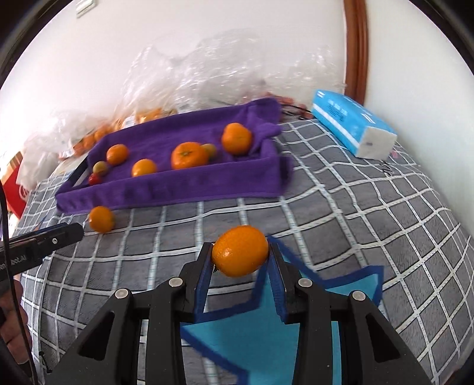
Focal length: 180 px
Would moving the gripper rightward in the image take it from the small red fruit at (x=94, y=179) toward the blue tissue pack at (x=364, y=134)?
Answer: yes
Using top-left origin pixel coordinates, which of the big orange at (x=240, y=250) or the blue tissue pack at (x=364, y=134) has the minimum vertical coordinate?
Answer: the blue tissue pack
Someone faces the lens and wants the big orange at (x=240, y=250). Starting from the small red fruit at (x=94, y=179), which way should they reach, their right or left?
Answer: left
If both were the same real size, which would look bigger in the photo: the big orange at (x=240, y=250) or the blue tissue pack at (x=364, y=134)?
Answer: the big orange
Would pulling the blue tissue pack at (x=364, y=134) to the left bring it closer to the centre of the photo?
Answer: yes
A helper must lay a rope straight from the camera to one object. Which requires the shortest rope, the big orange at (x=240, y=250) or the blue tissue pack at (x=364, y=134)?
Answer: the big orange
